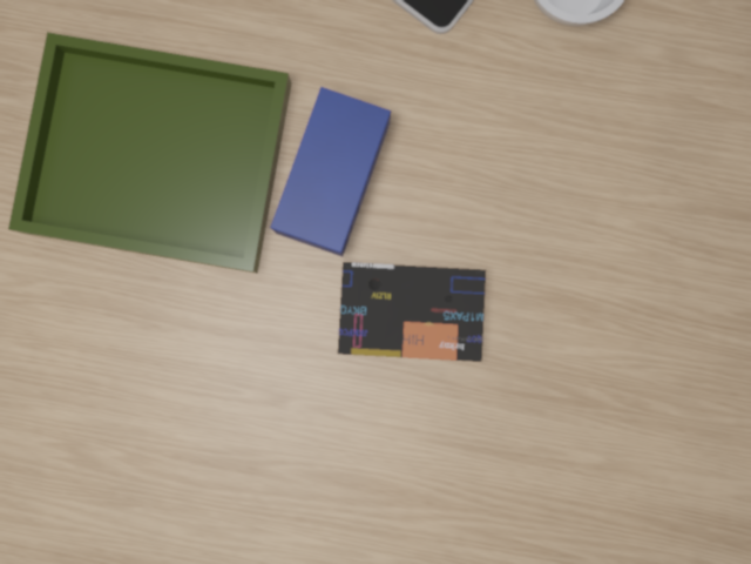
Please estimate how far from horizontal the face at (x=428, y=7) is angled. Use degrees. 0
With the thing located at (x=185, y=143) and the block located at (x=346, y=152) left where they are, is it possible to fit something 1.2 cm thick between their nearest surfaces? no
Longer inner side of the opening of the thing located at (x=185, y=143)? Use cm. 14.4
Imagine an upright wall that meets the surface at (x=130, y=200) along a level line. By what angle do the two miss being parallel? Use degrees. 90
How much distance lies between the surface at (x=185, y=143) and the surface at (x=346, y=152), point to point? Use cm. 11.1
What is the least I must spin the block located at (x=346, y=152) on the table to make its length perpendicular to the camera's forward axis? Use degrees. 71
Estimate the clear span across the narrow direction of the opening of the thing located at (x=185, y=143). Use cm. 11.6
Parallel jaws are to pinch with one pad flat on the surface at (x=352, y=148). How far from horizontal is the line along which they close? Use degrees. 90
